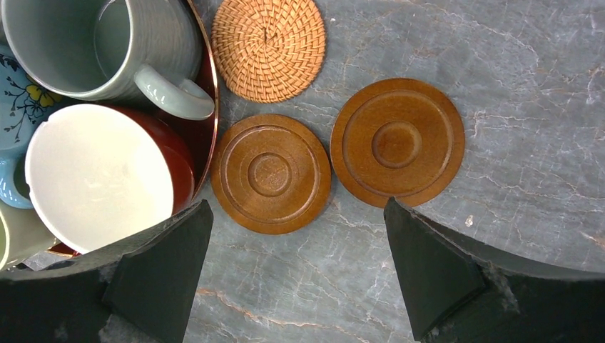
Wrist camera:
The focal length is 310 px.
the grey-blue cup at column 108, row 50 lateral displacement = 6.7 inches left
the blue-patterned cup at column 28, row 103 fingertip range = 7.7 inches
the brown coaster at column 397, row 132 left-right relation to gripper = right
